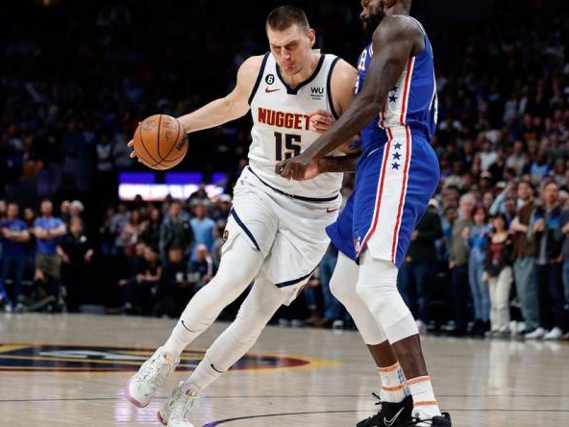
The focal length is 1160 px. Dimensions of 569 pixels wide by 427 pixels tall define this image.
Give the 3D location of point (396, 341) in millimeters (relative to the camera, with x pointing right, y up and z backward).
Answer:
(523, -599, -5433)

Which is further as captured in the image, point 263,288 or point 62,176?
point 62,176

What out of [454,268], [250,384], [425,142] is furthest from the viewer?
[454,268]

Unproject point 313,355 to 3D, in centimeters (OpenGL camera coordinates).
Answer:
(28, -136, -1116)

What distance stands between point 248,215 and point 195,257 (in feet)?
42.5

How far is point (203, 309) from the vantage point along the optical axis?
5.79 metres

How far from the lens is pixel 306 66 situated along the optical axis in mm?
6015

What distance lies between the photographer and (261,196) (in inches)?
239

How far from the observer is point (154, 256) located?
1935 centimetres

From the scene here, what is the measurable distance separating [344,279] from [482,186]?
1140cm

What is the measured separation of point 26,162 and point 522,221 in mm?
11535

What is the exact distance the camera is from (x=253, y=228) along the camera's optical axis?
19.4 ft

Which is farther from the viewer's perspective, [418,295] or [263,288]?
[418,295]

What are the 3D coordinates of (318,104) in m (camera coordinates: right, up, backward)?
(0.18, 0.57, -6.04)

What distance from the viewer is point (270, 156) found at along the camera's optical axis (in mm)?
6108

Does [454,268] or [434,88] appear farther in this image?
[454,268]

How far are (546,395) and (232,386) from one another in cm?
209

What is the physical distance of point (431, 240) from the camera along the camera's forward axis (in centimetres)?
1609

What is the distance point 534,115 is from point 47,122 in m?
11.2

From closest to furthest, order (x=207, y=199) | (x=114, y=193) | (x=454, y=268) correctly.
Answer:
1. (x=454, y=268)
2. (x=207, y=199)
3. (x=114, y=193)

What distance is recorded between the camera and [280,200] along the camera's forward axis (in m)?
6.06

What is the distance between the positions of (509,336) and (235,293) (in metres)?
10.1

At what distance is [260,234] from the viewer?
591 centimetres
